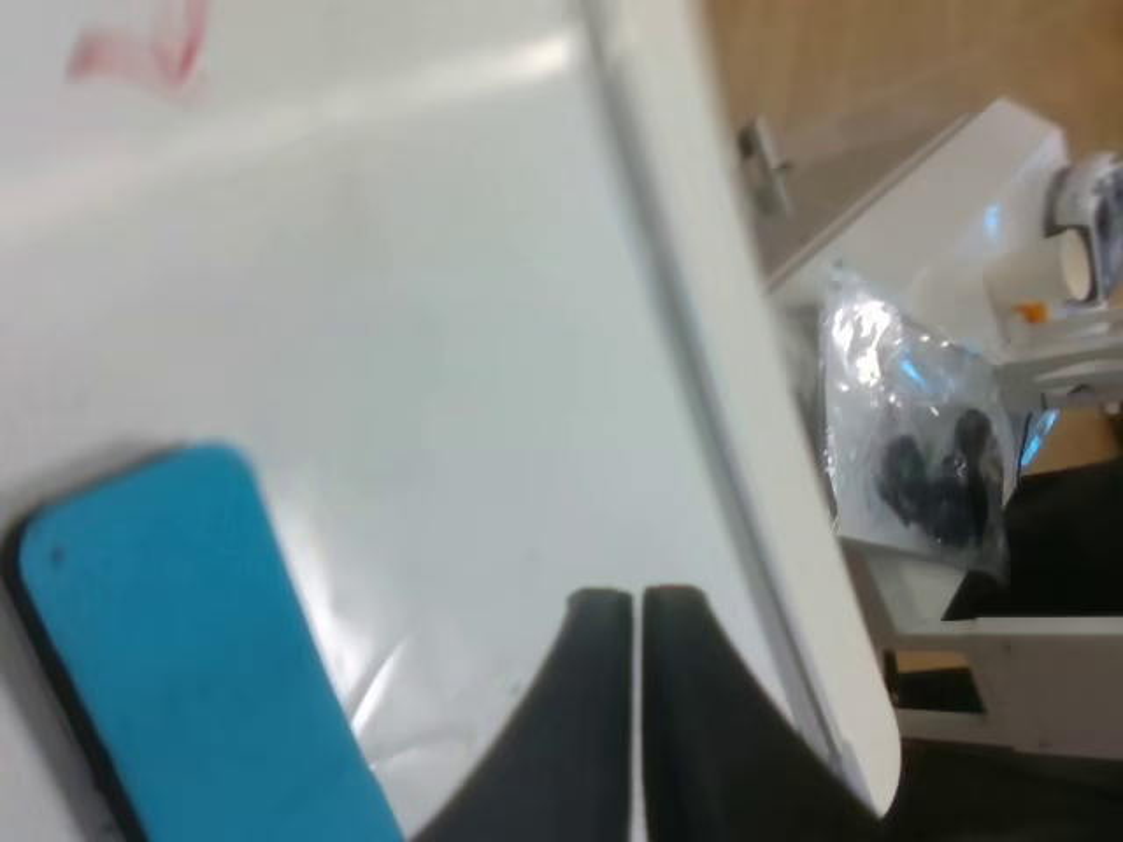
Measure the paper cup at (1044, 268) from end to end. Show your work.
Real span ≈ 9.6 cm
Edges: (987, 275), (1090, 264)
Span in the image = √((1090 − 987)² + (275 − 264)²) = 104 px
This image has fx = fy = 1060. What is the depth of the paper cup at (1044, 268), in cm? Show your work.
Distance = focal length × real span ÷ span in the image = 1060 × 9.6 ÷ 104 = 97.8 cm
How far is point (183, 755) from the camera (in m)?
0.237
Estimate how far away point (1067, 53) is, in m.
3.000
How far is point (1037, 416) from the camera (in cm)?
100.3
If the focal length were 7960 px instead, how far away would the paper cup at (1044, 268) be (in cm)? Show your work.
Distance = focal length × real span ÷ span in the image = 7960 × 9.6 ÷ 104 = 734.8 cm
